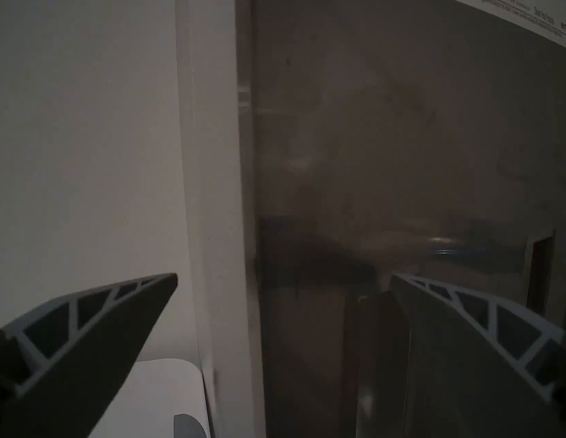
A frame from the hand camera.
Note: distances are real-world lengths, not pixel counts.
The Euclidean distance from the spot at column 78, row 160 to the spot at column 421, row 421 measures 0.421 m.
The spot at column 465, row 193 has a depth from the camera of 0.140 m.
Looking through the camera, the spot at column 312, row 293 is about 0.112 m away.
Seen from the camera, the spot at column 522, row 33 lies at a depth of 0.148 m.
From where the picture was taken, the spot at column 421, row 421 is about 0.152 m away.
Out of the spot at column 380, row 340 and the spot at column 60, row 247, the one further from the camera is the spot at column 60, row 247.
